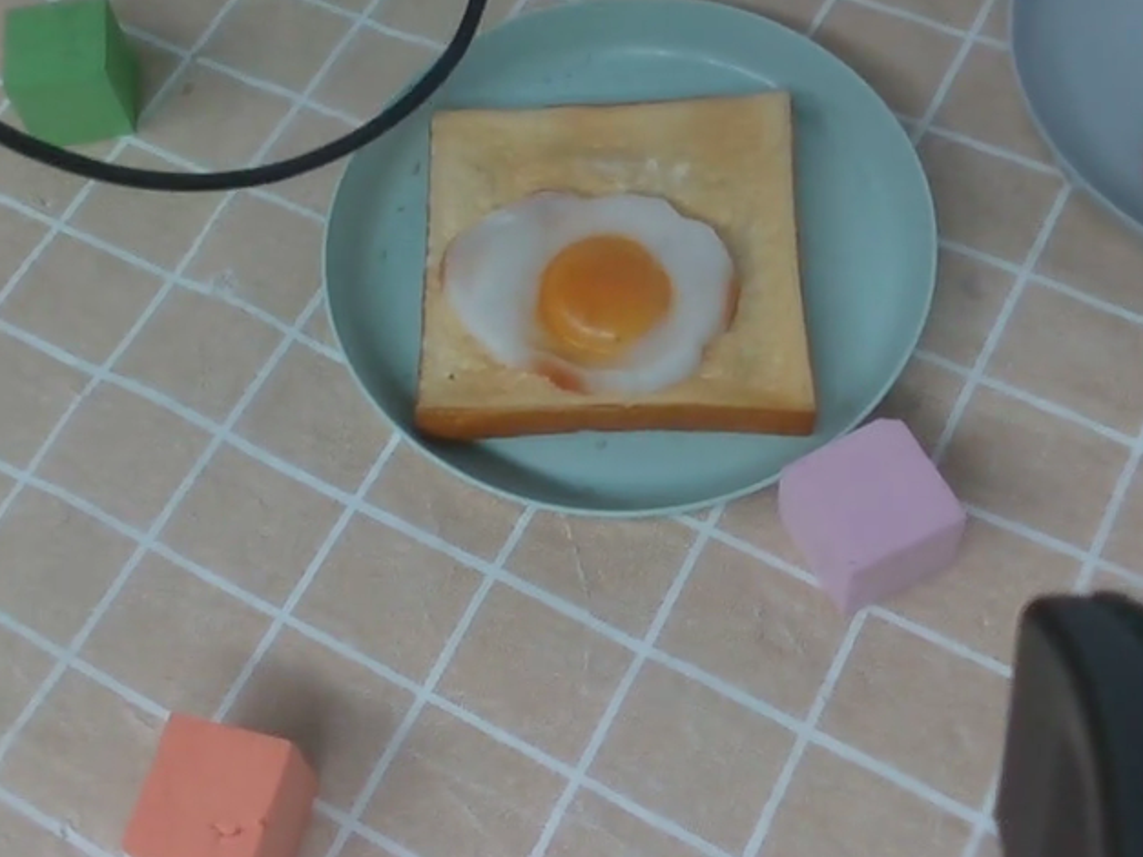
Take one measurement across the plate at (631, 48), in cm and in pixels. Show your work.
Physical span ≈ 18.3 cm
Opposite edges: (431, 455), (845, 65)
Apparent span = sqrt((845 - 431)^2 + (455 - 65)^2) = 569 px
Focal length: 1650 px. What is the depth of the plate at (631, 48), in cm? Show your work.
Distance from the camera = focal length * physical span / apparent span = 1650 * 18.3 / 569 = 53.1 cm
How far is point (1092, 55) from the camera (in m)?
0.541
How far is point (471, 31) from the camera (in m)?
0.542
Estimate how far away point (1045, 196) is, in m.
0.520
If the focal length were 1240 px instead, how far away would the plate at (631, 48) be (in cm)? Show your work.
Distance from the camera = focal length * physical span / apparent span = 1240 * 18.3 / 569 = 39.9 cm
